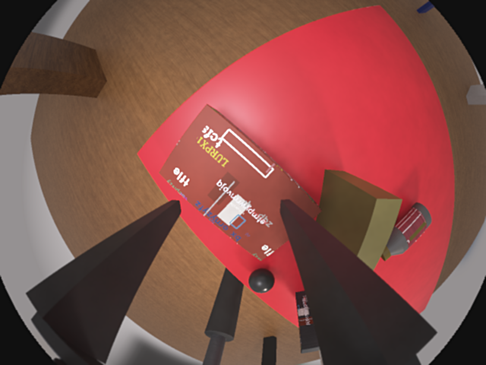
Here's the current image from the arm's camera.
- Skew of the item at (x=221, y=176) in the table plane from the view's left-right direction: 42°
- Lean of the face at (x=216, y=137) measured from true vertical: 90°
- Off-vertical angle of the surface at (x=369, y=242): 90°
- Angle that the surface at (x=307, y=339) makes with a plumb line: 0°
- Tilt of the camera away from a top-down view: 16°
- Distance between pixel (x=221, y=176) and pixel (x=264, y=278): 16.3 centimeters
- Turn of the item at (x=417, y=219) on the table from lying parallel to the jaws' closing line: 38°
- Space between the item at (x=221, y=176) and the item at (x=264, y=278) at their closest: 3.7 centimeters
